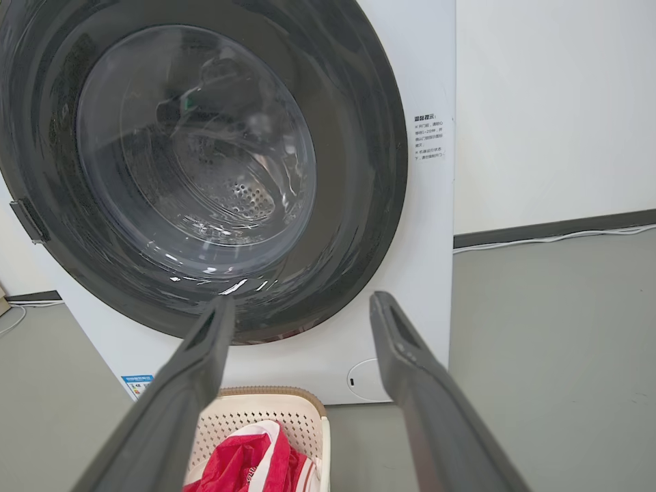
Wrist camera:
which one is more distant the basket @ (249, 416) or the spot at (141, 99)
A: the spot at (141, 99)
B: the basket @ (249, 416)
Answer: B
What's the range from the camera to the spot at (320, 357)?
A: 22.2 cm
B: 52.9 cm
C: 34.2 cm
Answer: B
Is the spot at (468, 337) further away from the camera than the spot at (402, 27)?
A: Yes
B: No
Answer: A
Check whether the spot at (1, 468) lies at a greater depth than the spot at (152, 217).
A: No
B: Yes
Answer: B
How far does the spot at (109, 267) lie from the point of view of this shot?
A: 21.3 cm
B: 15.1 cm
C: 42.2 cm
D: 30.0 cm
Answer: C
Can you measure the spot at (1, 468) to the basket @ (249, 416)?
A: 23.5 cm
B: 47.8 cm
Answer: B
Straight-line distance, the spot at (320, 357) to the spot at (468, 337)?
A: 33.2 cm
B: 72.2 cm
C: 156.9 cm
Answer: A
